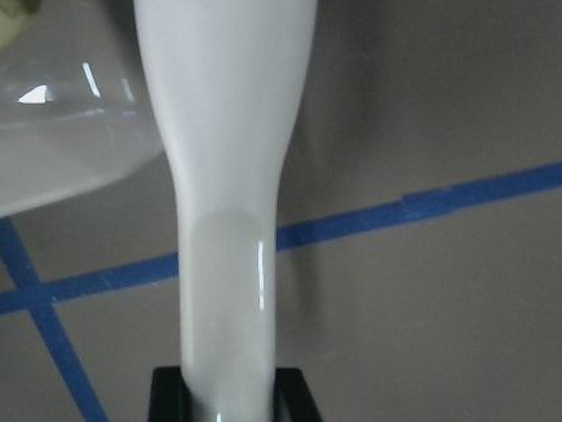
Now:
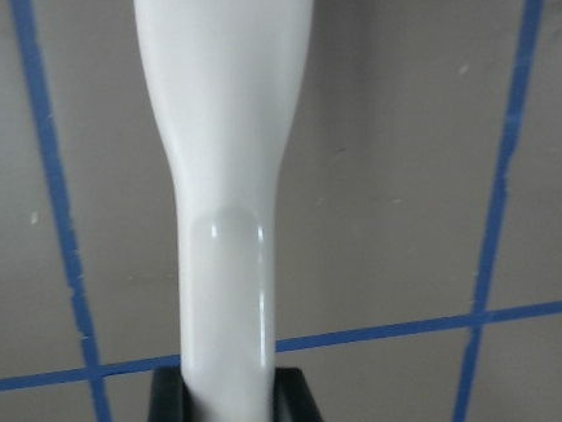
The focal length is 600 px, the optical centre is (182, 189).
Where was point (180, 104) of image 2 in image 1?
moved
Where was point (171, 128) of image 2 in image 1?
moved
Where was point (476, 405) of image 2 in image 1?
out of view
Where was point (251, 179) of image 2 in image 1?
moved
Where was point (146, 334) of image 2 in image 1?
out of view
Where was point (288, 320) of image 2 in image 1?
out of view
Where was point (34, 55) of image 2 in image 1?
out of view
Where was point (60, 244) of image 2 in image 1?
out of view
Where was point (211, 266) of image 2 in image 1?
moved
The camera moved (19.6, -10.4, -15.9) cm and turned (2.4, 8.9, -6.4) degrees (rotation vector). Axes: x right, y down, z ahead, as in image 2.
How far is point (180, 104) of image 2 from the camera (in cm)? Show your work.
Match in image 1: it moved, so can't triangulate
Estimated depth ≈ 13.3 cm
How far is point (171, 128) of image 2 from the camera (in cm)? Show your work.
Match in image 1: it moved, so can't triangulate
Estimated depth ≈ 13.7 cm
